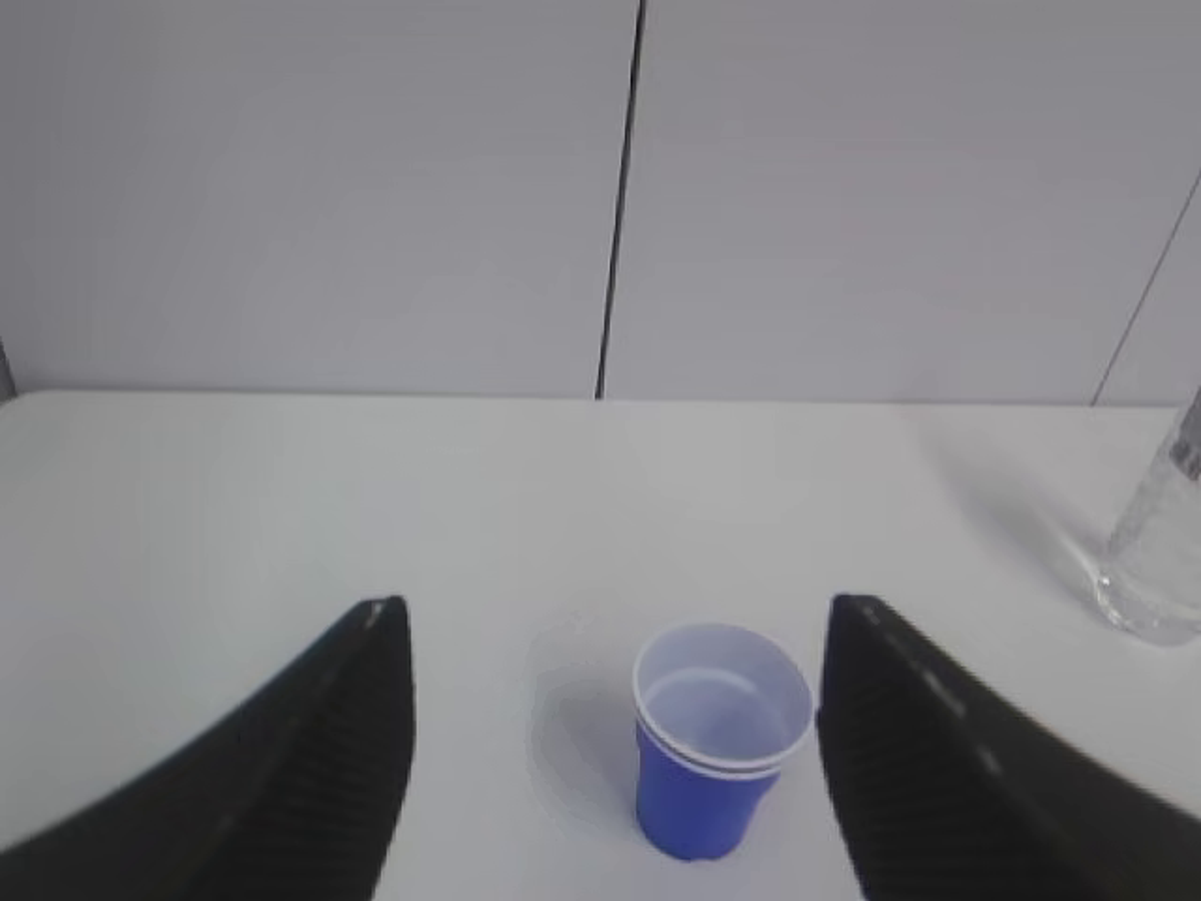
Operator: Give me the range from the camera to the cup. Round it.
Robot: 13 inches
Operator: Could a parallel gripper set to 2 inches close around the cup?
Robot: nope
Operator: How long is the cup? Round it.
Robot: 4 inches
